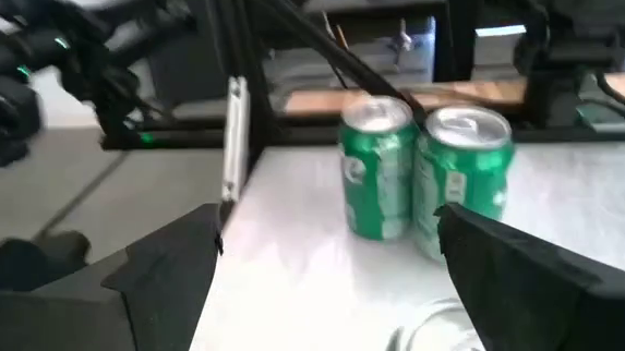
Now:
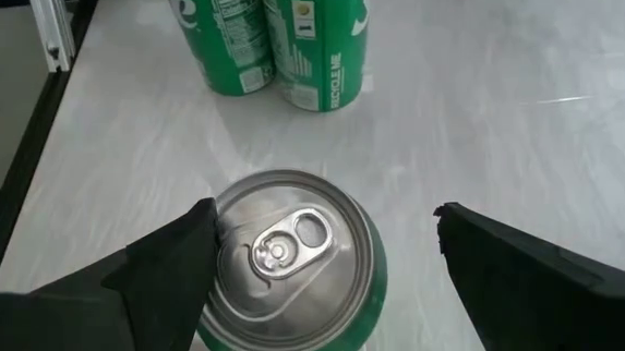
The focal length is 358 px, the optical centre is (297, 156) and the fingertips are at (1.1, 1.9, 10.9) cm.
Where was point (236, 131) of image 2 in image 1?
[373, 271]
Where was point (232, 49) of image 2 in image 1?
[383, 201]
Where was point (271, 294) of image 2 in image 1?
out of view
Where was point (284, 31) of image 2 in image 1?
[434, 193]
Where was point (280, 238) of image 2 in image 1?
out of view
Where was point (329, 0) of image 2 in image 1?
[478, 175]
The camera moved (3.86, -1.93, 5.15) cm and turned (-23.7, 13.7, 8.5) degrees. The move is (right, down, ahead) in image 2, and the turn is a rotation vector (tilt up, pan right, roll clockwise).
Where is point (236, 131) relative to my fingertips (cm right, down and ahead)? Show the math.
In image 1: (373, 271)
Lens distortion: small
Corrected for the turn = (373, 271) rotated by (23.7, -13.7, -8.5) degrees = (289, 113)
Parallax in x = 289 - 236 = 53 px
Pixels from centre = 289 - 297 = -8 px
Depth = (focal length × move right - pixels from centre × move ahead) / parallax = (358 × 3.86 - (-8) × 5.15) / 53 = (1381.88 - (-41.2)) / 53 = 1423.08 / 53 = 26.9 cm
Right of the camera = (x - centre x) × depth / focal length = (236 - 297) × 26.9 / 358 = -4.6 cm
Down from the camera = (y - centre y) × depth / focal length = (131 - 156) × 26.9 / 358 = -1.9 cm
From the fingertips = (right, down, depth) - fingertips = (-4.6, -1.9, 26.9) - (1.1, 1.9, 10.9) = (-5.7, -3.8, 16.0) cm
If I closed now, would that point be between the fingertips? no
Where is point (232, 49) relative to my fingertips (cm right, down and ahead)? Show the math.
In image 1: (383, 201)
Lens distortion: small
Corrected for the turn = (383, 201) rotated by (23.7, -13.7, -8.5) degrees = (291, 43)
Parallax in x = 291 - 232 = 59 px
Pixels from centre = 291 - 297 = -6 px
Depth = (focal length × move right - pixels from centre × move ahead) / parallax = (358 × 3.86 - (-6) × 5.15) / 59 = (1381.88 - (-30.9)) / 59 = 1412.78 / 59 = 23.9 cm
Right of the camera = (x - centre x) × depth / focal length = (232 - 297) × 23.9 / 358 = -4.3 cm
Down from the camera = (y - centre y) × depth / focal length = (49 - 156) × 23.9 / 358 = -7.1 cm
From the fingertips = (right, down, depth) - fingertips = (-4.3, -7.1, 23.9) - (1.1, 1.9, 10.9) = (-5.4, -9.0, 13.0) cm
If I closed now, would that point be between the fingertips? no
